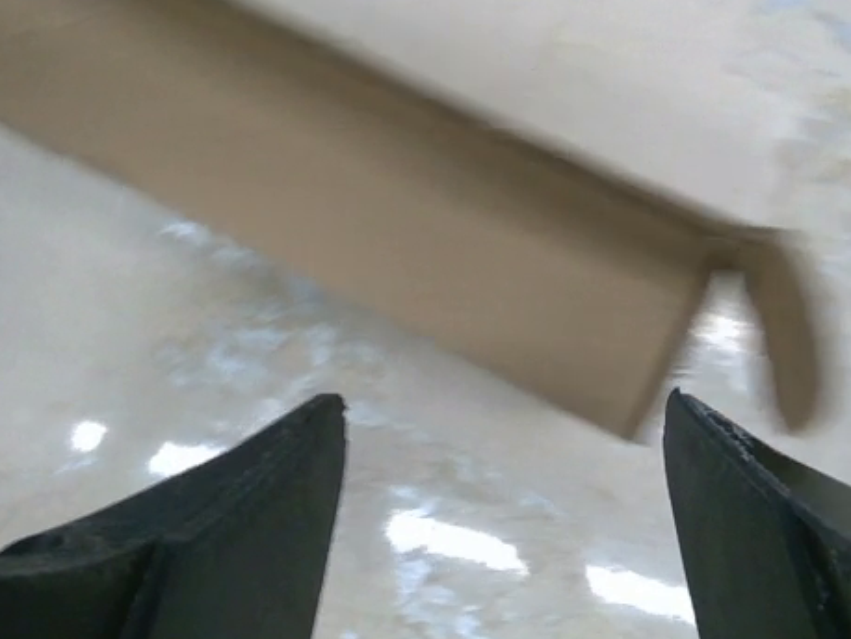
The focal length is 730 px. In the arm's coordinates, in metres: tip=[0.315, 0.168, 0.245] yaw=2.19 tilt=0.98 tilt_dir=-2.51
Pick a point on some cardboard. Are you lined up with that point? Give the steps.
Cardboard: at (545, 270)
Going straight down, the gripper lands at: (515, 399)
Gap right in the image ≈ 0.011 m
Gap up in the image ≈ 0.036 m
Image right, in the arm's axes = (cos(yaw), sin(yaw)) = (cos(2.19), sin(2.19)) = (-0.580, 0.814)
Image up, in the arm's axes = (-sin(yaw), cos(yaw)) = (-0.814, -0.580)
Move = gap right * image right + gap up * image up = 0.011 * (-0.580, 0.814) + 0.036 * (-0.814, -0.580) = (-0.036, -0.012) m
New position = tip + move = (0.315, 0.168) + (-0.036, -0.012) = (0.279, 0.156) m
Distance to move = sqrt((-0.036)^2 + (-0.012)^2) = 0.038 m
Lined up (within 0.02 m)? 0.038 >= 0.02, so no
